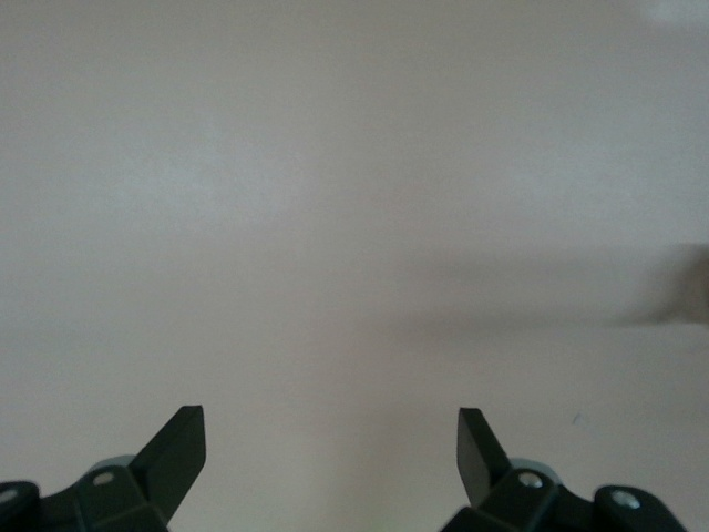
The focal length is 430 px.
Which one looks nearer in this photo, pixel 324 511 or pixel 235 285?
pixel 235 285

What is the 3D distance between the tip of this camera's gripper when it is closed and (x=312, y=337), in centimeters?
47.0

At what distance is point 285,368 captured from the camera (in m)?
0.635

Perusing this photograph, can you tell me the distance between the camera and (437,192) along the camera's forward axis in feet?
1.994

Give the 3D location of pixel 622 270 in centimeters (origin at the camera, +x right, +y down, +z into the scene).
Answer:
(39.0, 0.0, 63.0)

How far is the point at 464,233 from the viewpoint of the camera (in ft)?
2.022

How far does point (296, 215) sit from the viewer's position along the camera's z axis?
60.7 centimetres

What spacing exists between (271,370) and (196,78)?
0.423m

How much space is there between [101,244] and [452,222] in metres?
0.500

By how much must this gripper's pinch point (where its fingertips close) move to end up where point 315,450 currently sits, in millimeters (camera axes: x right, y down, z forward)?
(-55, 212, 488)

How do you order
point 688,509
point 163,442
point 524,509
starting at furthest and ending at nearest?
point 688,509 → point 163,442 → point 524,509

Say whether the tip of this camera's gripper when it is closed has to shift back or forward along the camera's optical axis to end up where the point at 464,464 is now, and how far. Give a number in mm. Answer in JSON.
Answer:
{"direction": "back", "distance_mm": 26}

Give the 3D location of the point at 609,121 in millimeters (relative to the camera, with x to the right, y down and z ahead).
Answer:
(356, -211, 601)

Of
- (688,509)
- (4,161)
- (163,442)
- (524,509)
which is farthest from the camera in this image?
(688,509)

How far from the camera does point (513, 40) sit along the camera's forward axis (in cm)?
58.4

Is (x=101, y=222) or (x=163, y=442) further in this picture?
(x=101, y=222)

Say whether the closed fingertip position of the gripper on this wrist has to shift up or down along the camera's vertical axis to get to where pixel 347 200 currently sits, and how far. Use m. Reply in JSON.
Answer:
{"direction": "up", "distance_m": 0.162}

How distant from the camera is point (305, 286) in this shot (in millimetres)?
620

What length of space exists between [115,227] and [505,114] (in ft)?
1.870

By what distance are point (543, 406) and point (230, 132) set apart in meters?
0.611

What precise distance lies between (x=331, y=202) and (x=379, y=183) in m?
0.072

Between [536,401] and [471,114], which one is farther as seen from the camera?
[536,401]

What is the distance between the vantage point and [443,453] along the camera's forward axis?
0.659m

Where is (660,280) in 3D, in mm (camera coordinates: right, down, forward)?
(451, 15, 633)

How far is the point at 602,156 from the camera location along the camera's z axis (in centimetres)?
60.8

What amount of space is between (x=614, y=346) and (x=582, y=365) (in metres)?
0.056

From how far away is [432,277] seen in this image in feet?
2.045
